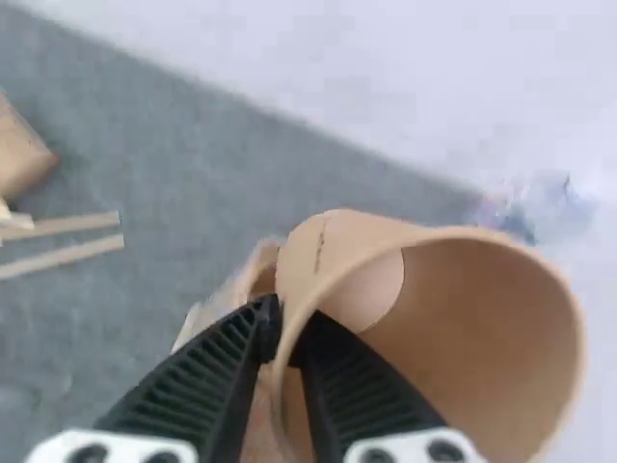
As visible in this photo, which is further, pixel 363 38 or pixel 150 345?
pixel 363 38

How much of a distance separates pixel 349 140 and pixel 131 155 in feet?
0.883

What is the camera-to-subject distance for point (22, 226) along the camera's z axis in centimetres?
33.5

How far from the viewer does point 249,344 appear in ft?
0.349

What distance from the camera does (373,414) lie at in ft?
0.283

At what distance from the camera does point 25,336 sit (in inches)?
12.27

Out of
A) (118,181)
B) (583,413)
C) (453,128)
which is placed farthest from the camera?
(453,128)

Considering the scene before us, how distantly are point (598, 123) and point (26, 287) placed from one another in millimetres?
617

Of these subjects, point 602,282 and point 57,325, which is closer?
point 57,325

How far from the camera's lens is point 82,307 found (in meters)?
0.337

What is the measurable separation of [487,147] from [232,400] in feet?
1.816

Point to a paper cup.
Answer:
(454,317)

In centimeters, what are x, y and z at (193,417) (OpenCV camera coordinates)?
(-2.3, 3.4, 8.1)

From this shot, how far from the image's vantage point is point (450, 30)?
0.419 m

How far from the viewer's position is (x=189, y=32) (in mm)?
438

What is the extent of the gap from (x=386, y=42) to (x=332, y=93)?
8.6 centimetres

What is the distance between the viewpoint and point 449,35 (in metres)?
0.424

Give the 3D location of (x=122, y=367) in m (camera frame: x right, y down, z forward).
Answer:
(-0.150, 0.104, 0.334)
